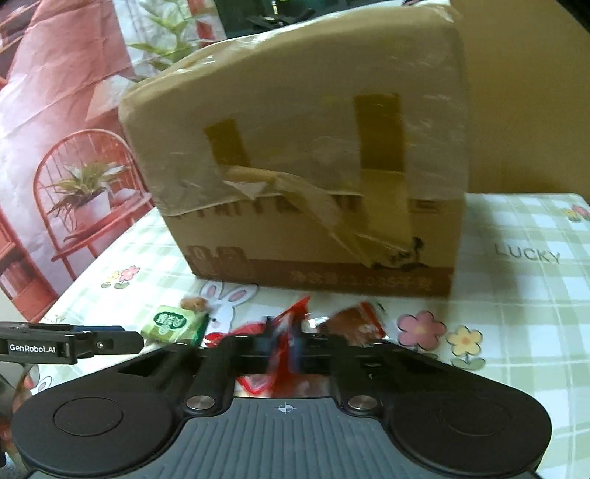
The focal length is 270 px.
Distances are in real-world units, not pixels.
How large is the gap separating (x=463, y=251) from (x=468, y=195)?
132 millimetres

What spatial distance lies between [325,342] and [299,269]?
158 millimetres

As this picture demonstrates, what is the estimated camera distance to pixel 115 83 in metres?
0.67

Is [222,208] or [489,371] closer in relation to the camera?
[489,371]

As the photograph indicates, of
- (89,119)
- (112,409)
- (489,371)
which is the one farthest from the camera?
(89,119)

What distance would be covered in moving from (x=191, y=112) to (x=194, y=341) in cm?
19.8

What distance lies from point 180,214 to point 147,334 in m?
0.13

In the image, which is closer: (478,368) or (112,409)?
(112,409)

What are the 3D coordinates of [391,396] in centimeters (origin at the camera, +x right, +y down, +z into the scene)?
(2.4, 3.3, 5.4)

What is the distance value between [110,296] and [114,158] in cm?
68.2

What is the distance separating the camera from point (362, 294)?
0.24 m

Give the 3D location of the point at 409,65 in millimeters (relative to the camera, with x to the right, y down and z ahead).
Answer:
(69, -106, 115)

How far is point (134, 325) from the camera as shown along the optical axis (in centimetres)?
28.8

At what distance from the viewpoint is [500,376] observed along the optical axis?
0.14 metres

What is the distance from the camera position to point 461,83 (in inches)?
4.31

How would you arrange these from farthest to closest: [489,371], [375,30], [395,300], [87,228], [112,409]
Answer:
[87,228], [395,300], [489,371], [375,30], [112,409]

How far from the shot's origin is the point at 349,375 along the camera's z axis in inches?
2.51

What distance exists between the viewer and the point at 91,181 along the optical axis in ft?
2.47

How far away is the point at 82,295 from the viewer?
379 millimetres

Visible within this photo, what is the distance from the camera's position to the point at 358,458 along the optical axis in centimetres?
3.9

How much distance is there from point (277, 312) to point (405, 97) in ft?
0.68

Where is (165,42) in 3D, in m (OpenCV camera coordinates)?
(-0.451, -0.787, 0.709)

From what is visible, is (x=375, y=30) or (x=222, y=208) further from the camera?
(x=222, y=208)
